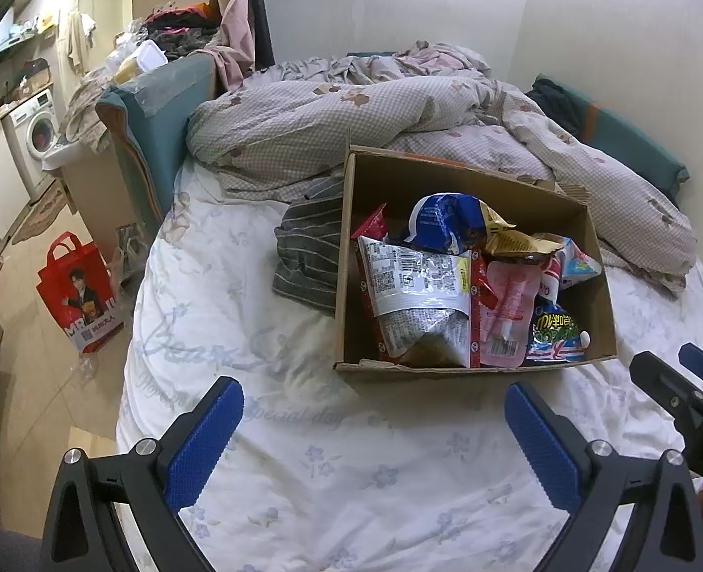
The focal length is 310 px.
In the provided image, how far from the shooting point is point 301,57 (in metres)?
1.180

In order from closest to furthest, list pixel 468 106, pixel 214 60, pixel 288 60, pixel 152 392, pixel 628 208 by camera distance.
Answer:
pixel 152 392
pixel 628 208
pixel 468 106
pixel 214 60
pixel 288 60

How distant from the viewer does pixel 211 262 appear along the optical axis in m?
0.372

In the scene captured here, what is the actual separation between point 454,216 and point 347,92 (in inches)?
13.34

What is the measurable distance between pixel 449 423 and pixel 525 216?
0.248m

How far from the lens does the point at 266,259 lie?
382 mm

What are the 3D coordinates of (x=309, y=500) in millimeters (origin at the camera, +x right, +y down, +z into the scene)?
(-37, 172, 203)

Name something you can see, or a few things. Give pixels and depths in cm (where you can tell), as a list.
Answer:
- pink pouch [509,305]: 26.9 cm
- white floral sheet [351,498]: 20.8 cm
- red shopping bag [78,298]
- striped grey garment [311,257]: 33.0 cm
- brown cardboard box [600,282]: 25.3 cm
- rumpled checked duvet [421,117]: 48.7 cm

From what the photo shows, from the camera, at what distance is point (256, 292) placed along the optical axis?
34.5 cm

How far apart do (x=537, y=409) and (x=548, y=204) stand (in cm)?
29.6

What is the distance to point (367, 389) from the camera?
0.277 meters

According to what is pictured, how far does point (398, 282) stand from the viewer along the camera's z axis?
214 mm

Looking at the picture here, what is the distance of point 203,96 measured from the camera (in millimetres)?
588

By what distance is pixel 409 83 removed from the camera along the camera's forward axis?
448 mm

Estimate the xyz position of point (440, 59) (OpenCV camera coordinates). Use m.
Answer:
(0.398, -1.075, 1.124)

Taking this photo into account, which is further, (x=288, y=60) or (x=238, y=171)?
(x=288, y=60)

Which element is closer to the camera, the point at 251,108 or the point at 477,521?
the point at 477,521

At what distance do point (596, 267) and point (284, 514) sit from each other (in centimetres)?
37.9
